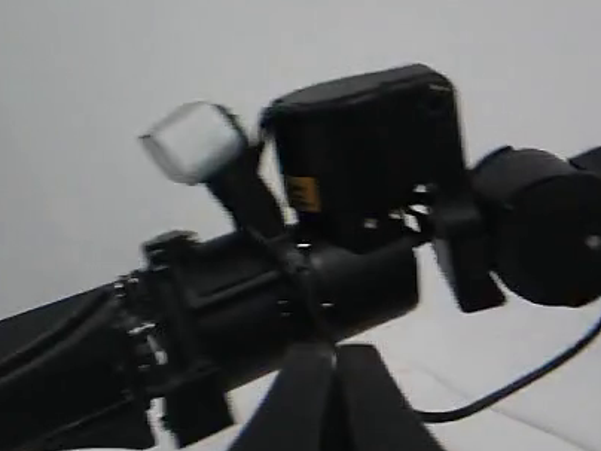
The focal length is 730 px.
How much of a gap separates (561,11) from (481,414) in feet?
1.38

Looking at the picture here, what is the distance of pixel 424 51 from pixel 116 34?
400 millimetres

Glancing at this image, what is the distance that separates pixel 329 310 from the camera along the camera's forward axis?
11.47 inches

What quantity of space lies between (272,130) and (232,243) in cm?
4.9

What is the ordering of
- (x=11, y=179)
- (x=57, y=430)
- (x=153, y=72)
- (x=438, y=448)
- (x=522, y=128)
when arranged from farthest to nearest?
(x=11, y=179) → (x=153, y=72) → (x=522, y=128) → (x=57, y=430) → (x=438, y=448)

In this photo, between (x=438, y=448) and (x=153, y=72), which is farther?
(x=153, y=72)

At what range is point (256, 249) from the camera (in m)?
0.30

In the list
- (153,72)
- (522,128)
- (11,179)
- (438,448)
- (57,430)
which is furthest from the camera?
(11,179)

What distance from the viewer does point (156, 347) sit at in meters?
0.28

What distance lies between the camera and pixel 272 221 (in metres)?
0.31

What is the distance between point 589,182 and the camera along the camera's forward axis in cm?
30.8

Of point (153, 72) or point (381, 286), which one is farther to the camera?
point (153, 72)

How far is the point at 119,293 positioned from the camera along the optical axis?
29.3 cm

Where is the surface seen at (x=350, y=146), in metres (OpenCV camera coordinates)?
(0.020, -0.031, 0.290)

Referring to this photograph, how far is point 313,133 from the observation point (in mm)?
290

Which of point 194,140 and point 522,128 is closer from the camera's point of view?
point 194,140

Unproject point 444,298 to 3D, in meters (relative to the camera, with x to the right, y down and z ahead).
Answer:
(0.155, 0.078, 0.793)

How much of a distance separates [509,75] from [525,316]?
25.3cm

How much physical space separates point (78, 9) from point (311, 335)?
751mm

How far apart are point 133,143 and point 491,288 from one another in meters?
0.68

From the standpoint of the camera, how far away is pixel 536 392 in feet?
2.55

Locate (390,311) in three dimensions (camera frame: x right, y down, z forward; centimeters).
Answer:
(3.8, 3.6, 30.7)

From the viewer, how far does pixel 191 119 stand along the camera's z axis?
11.49 inches
